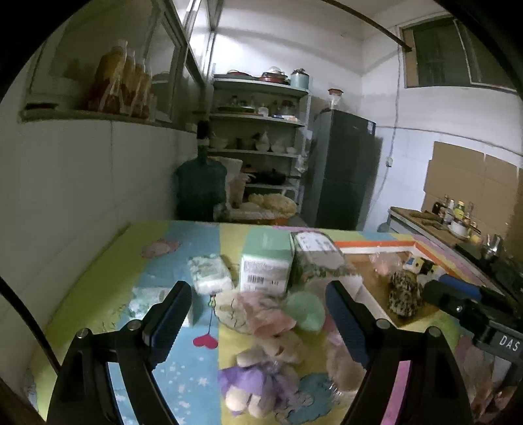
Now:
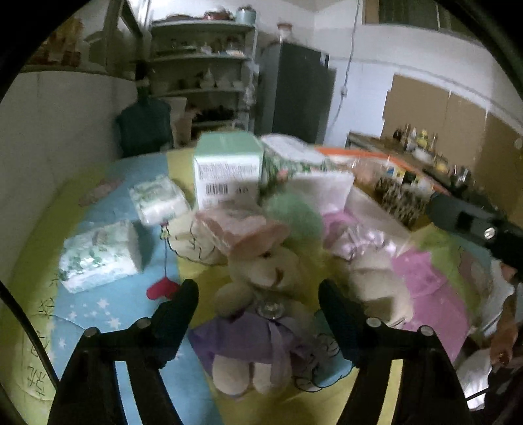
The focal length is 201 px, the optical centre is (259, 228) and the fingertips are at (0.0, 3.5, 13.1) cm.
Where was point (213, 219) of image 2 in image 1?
[248, 303]
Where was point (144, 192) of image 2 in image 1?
[199, 266]
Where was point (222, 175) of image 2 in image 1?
[260, 271]
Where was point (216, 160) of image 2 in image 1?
[257, 259]
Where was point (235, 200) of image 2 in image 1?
[268, 289]
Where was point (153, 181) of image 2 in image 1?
[207, 258]
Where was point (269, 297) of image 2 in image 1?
[271, 360]
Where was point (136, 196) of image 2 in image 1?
[193, 269]
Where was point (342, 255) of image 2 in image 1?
[334, 342]
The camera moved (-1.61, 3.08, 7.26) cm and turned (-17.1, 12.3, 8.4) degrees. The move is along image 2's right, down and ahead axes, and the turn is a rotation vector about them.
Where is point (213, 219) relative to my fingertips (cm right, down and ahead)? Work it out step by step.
Match in image 1: (248, 303)
Lens distortion: too large to triangulate
Estimated depth: about 14.9 cm
Right of the camera = (x - centre x) * depth / focal length = (213 - 259) * 14.9 / 201 = -3.4 cm
Down from the camera = (y - centre y) * depth / focal length = (219 - 228) * 14.9 / 201 = -0.7 cm
Offset = (right, down, depth) - fingertips = (-3.4, -0.7, 14.9) - (0.0, 3.5, 13.1) = (-3.4, -4.2, 1.8) cm
Between the fingers? no
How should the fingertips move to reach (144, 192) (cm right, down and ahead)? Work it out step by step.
Match in image 1: (199, 266)
Lens distortion: too large to triangulate
Estimated depth: about 19.1 cm
Right of the camera: about -12.6 cm
Down from the camera: about -3.9 cm
Offset = (right, down, depth) - fingertips = (-12.6, -3.9, 19.1) - (0.0, 3.5, 13.1) = (-12.6, -7.4, 6.0) cm
Between the fingers? no
